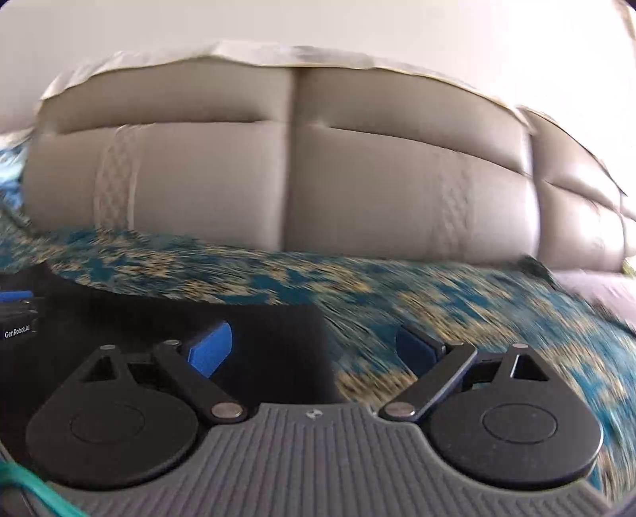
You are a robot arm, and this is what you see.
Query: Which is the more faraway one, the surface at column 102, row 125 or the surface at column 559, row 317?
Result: The surface at column 102, row 125.
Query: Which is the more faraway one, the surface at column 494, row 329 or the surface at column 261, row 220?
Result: The surface at column 261, row 220.
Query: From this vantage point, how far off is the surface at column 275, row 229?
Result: Approximately 53.9 centimetres.
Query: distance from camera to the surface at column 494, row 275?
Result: Approximately 45.0 centimetres.
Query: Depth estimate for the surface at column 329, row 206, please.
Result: Approximately 53.7 centimetres.
